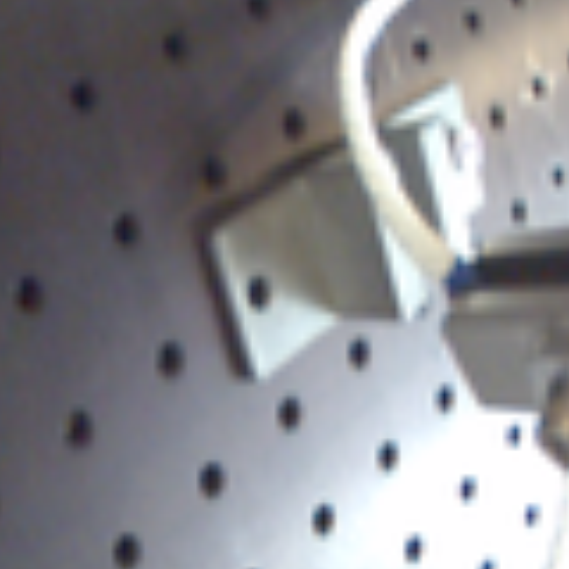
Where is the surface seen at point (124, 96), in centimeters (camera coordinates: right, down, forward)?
(-3.6, -3.2, 16.4)

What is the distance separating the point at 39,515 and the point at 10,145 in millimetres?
60

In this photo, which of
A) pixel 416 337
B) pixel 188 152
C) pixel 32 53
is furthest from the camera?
pixel 416 337

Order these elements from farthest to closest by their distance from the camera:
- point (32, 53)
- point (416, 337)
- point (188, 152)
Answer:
1. point (416, 337)
2. point (188, 152)
3. point (32, 53)

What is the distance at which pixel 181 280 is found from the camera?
17.2cm

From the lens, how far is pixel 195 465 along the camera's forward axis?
17.4 cm

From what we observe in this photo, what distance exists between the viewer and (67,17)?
0.16 meters

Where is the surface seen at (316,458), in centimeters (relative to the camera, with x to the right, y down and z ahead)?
(0.8, 3.4, 19.3)

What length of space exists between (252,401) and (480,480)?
8.7 cm

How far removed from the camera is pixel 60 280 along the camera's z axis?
15.6 cm

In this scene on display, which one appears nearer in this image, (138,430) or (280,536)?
(138,430)

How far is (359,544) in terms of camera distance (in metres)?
0.20

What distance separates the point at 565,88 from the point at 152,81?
0.509 feet

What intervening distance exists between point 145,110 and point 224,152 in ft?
0.07

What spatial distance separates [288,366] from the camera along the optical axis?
18.8 centimetres

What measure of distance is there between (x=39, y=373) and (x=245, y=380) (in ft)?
0.17

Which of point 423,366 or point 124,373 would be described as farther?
point 423,366

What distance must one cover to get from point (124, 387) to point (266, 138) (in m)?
0.06

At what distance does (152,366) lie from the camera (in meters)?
0.17

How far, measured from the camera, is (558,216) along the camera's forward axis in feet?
0.82

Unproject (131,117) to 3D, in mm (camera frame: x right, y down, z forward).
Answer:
(-34, -28, 165)

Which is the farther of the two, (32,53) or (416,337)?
(416,337)

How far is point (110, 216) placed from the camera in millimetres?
162
